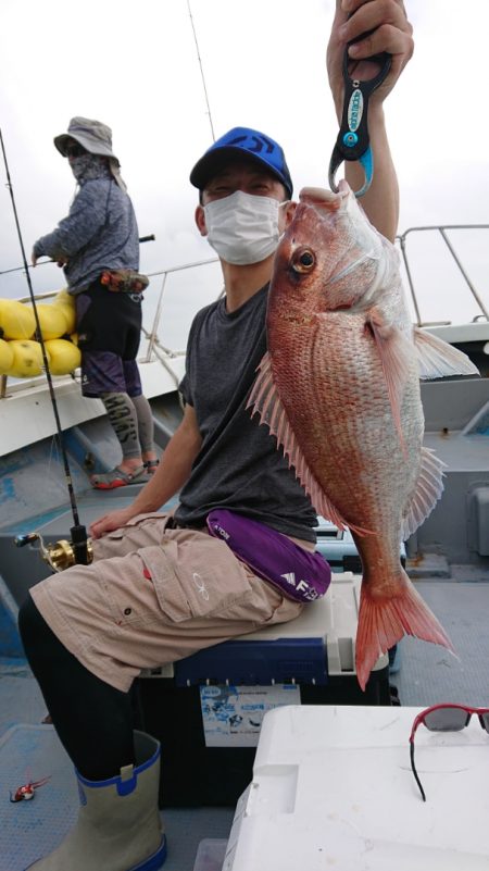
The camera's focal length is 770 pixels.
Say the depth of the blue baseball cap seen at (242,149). About 1.524 meters.
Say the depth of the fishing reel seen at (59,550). About 1.724 meters.
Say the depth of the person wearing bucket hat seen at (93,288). About 3.106 meters.
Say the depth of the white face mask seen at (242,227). About 1.569 meters.
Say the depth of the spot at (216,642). About 1.459 meters.
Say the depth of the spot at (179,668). About 1.485 meters.
